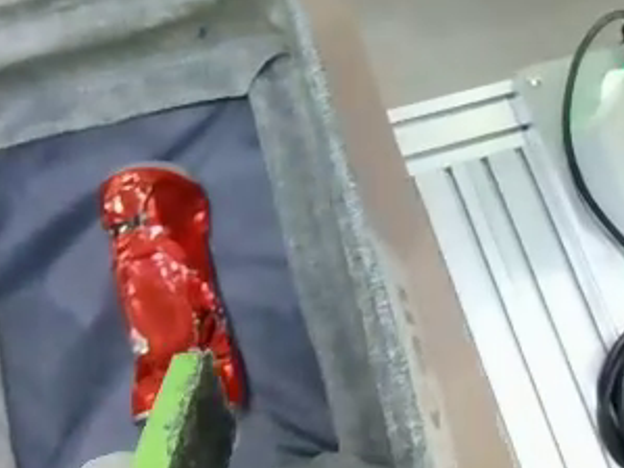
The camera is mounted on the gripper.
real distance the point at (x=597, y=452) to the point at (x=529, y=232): 16.6 cm
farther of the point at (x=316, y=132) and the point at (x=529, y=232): the point at (x=529, y=232)
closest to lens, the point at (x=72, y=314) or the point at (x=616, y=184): the point at (x=72, y=314)
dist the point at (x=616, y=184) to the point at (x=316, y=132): 23.7 cm
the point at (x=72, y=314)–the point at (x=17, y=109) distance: 12.2 cm
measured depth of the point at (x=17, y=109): 40.7 cm
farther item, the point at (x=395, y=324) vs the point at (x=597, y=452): the point at (x=597, y=452)
